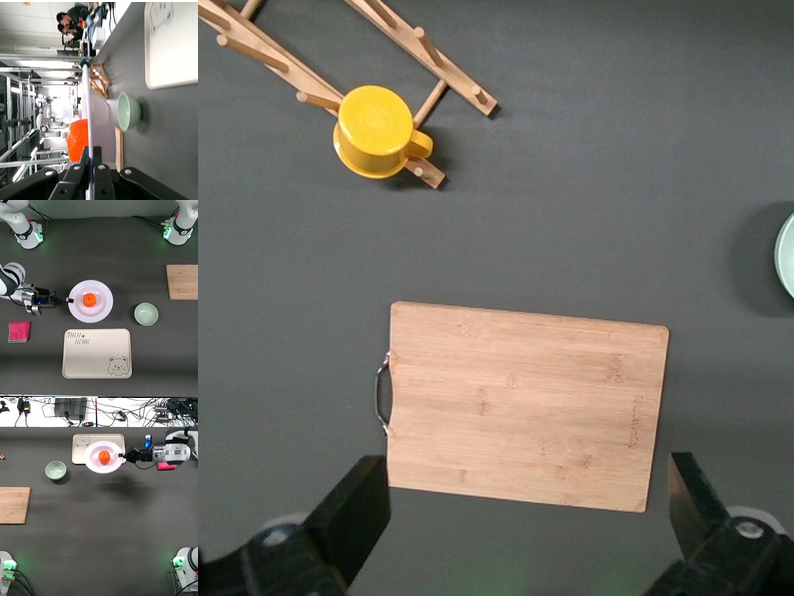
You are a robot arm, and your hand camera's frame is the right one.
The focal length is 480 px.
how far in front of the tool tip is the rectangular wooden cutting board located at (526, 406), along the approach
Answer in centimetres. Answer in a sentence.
The fingertips would draw level with the rectangular wooden cutting board located at (526, 406) after a forward move of 41.5 cm.
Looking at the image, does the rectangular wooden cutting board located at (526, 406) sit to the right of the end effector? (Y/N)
N.
